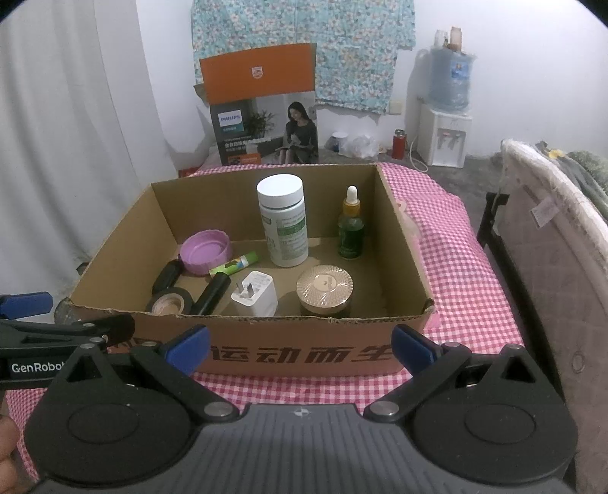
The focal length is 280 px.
Measure the straight-line distance from the spot at (x=503, y=78) to the spot at (x=498, y=274). (Unit: m) Roughly is fine.
1.5 metres.

Measure the straight-line distance from the spot at (x=188, y=132) to the spot at (x=157, y=145). (Unit: m) Roughly is fine.
0.3 metres.

Measure the straight-line distance from the spot at (x=228, y=41) to the spot at (x=246, y=344). (Unit: m) Roughly is fine.
1.8 metres.

How far is the spot at (x=246, y=344) from me, looking through this camera? (Unit: m) Roughly is fine.
0.2 metres.

distance from camera to the spot at (x=498, y=274)? (Unit: m) Roughly is fine.
0.6 metres.

Check: the spot at (x=363, y=130) nearer than 1 metre to camera?
Nope.

depth of the spot at (x=157, y=145)
(Unit: m) Roughly is fine.
1.2 metres.

